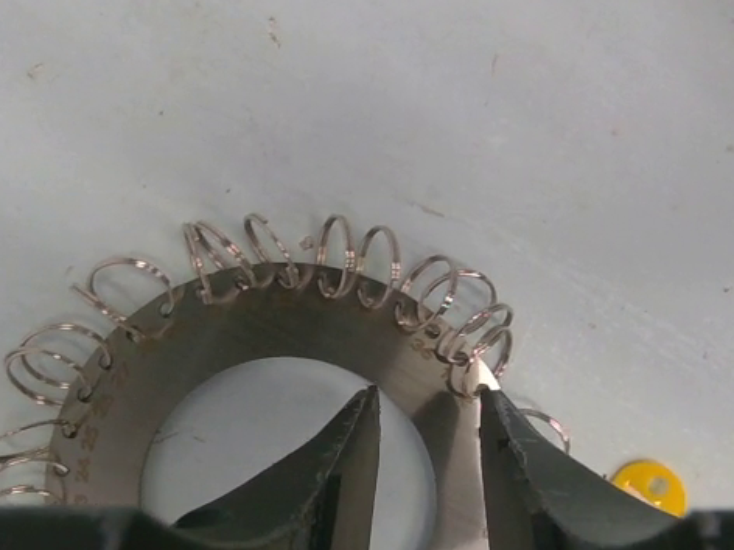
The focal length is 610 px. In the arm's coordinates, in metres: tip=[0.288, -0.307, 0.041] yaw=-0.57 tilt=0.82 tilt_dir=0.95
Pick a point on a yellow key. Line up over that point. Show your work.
Yellow key: at (649, 480)
Spot straight below the gripper: (423, 389)
Offset right in the image ≈ 0.069 m
Offset up in the image ≈ -0.030 m
Image right, in the arm's axes = (cos(yaw), sin(yaw)) = (cos(-0.57), sin(-0.57)) = (0.842, -0.540)
Image up, in the arm's axes = (-sin(yaw), cos(yaw)) = (0.540, 0.842)
Move = offset right × image right + offset up × image up = 0.069 × (0.842, -0.540) + (-0.030) × (0.540, 0.842) = (0.042, -0.063) m
Goal = tip + move = (0.288, -0.307) + (0.042, -0.063) = (0.330, -0.370) m
Length of the move = √(0.042² + (-0.063)²) = 0.076 m
Already lined up (within 0.02 m)? 0.076 ≥ 0.02, so no
